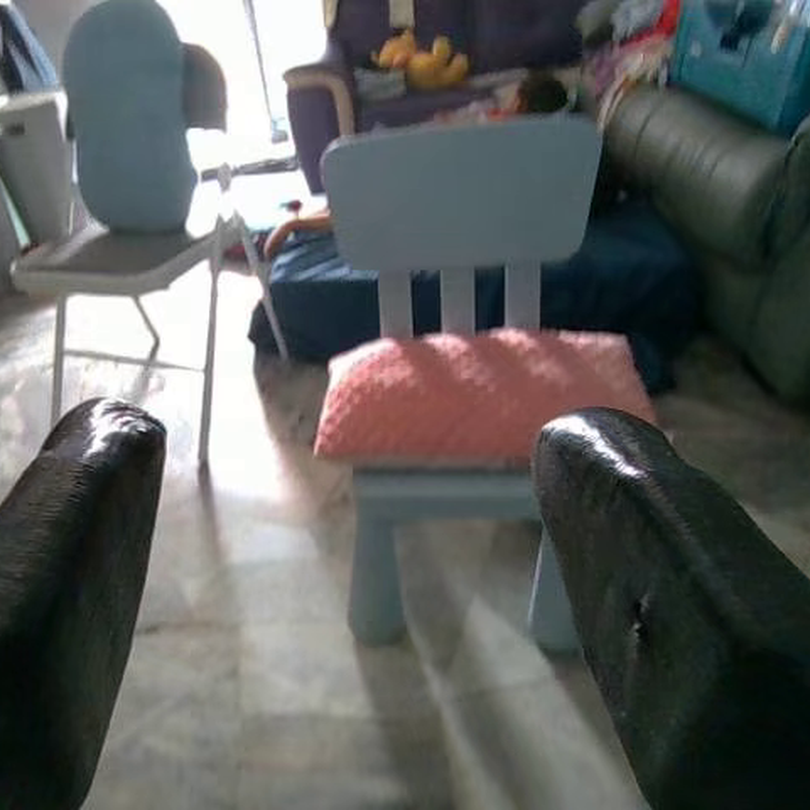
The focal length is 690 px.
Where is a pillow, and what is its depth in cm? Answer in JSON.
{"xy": [436, 400], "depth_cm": 85.2}
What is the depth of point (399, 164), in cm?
90.1
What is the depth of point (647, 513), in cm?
7.2
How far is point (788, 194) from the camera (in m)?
1.112
